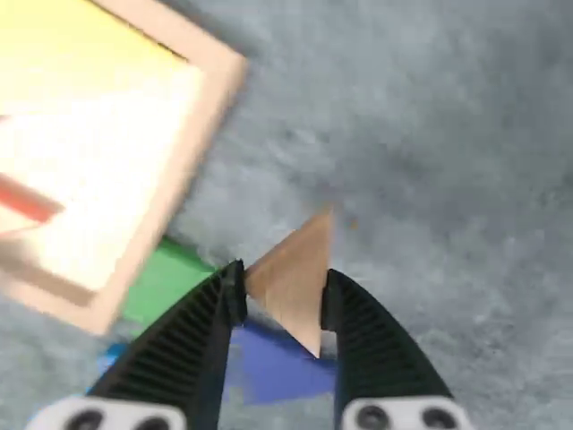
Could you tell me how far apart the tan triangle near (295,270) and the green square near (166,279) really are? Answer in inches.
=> 2.4 in
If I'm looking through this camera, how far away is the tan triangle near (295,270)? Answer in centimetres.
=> 11.7 cm
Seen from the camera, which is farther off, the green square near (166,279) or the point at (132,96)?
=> the green square near (166,279)
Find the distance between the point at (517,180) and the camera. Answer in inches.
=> 5.8 in
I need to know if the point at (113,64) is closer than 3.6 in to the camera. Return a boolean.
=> false
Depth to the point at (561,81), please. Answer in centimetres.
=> 13.3 cm
